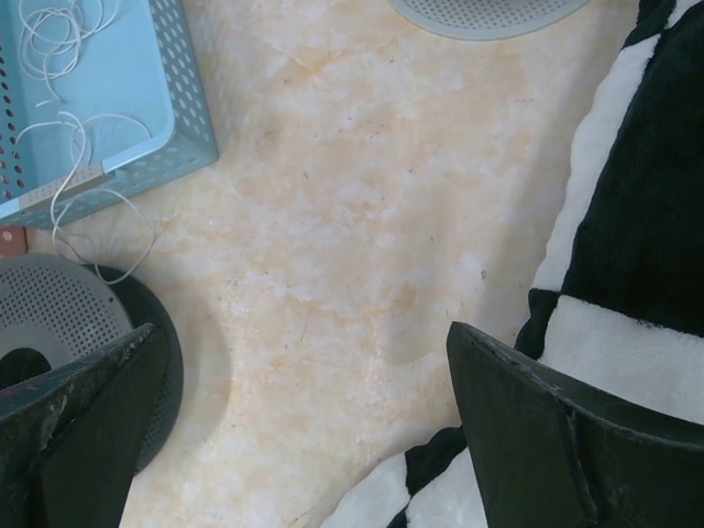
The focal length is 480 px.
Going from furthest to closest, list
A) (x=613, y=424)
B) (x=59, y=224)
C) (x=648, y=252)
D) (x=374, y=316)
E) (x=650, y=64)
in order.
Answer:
(x=59, y=224) → (x=374, y=316) → (x=650, y=64) → (x=648, y=252) → (x=613, y=424)

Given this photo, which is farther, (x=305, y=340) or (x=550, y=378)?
(x=305, y=340)

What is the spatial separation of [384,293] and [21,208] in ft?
0.93

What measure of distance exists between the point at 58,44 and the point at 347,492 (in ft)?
1.61

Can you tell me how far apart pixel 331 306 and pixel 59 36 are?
15.40 inches

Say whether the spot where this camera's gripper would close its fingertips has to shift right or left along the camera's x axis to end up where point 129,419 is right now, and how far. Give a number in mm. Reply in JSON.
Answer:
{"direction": "left", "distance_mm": 41}

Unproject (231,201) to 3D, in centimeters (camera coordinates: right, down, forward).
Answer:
(-10.2, -5.2, 39.7)

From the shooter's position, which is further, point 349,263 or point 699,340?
point 349,263

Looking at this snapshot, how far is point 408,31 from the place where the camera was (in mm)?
377

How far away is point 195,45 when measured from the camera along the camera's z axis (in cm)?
42.1

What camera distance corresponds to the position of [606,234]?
21.7 cm

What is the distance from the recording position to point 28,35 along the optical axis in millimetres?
464

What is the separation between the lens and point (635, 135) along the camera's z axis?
0.23 m

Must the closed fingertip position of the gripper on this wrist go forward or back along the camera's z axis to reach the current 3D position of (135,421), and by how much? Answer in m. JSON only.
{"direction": "back", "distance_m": 0.028}

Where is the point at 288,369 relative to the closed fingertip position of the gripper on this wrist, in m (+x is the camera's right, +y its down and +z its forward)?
(-0.035, 0.061, 0.222)

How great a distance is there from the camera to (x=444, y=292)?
13.76 inches

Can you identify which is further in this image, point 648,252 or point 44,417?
point 648,252

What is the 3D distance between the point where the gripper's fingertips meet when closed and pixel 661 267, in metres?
0.14

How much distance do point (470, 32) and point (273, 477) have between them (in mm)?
371

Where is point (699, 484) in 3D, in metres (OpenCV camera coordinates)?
(0.039, 0.025, 0.056)

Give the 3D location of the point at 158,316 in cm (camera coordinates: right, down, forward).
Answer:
(-15.3, 4.1, 36.6)

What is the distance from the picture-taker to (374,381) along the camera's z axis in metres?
0.35

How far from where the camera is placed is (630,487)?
67mm

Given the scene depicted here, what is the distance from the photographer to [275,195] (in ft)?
1.27

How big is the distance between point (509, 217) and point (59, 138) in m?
0.42

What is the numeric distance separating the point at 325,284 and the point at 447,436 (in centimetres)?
14.2

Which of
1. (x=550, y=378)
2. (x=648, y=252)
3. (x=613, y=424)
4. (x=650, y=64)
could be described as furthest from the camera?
(x=650, y=64)
